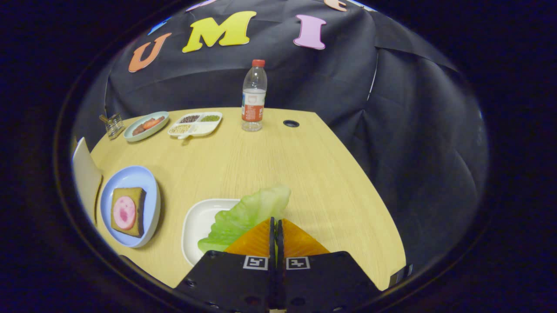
how far away is the surface at (201, 110) from the camera in this shot
I need it in cm. Round it. -> 50
Tell me the distance from the viewpoint to the surface at (346, 114). I need it in cm. Round it. -> 73
How far does the surface at (207, 219) sit from the surface at (186, 108)? I need it in cm. Round it. -> 70
The surface at (295, 134) — depth? I need it in cm. Round it. -> 42
distance camera the surface at (164, 173)
I need it in cm. Round it. -> 22
